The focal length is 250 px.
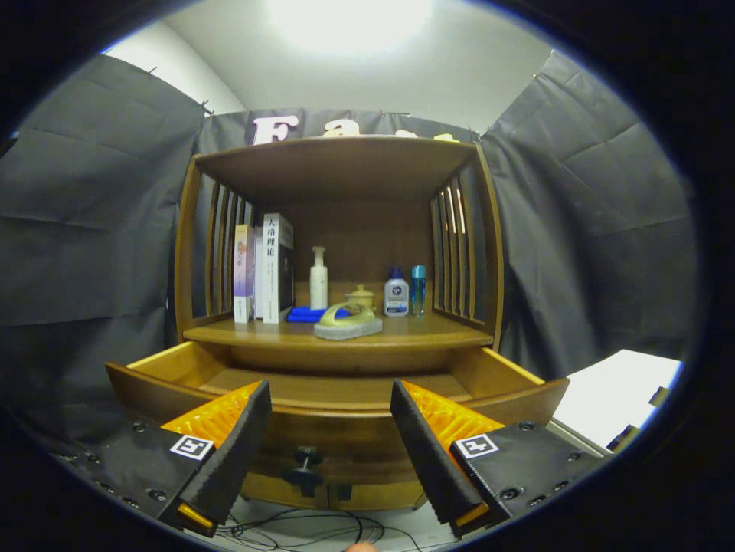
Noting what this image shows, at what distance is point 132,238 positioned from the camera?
623 millimetres

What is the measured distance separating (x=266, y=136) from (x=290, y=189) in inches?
38.27

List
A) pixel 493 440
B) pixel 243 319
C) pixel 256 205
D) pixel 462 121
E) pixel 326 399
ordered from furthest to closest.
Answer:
1. pixel 462 121
2. pixel 256 205
3. pixel 243 319
4. pixel 326 399
5. pixel 493 440

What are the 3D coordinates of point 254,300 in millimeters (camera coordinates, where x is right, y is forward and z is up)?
(-252, 521, -61)

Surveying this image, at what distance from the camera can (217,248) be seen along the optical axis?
0.504 metres

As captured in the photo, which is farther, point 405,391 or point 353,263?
point 353,263

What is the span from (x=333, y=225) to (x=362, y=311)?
369mm

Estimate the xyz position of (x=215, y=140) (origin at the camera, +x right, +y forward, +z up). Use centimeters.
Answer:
(-82.6, 103.5, 91.0)

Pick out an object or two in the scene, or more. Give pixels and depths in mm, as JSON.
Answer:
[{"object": "pulled-out drawer", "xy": [337, 395], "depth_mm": 371}]

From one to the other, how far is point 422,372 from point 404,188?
0.503 m

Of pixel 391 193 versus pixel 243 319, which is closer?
pixel 243 319

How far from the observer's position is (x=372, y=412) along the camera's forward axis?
17.8 cm

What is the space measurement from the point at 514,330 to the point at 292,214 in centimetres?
110.4

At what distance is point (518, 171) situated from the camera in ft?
3.690

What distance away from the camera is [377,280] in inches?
27.90

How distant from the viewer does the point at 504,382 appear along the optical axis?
28.0 centimetres

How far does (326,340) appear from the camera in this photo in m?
0.378

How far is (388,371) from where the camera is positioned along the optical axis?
18.75 inches
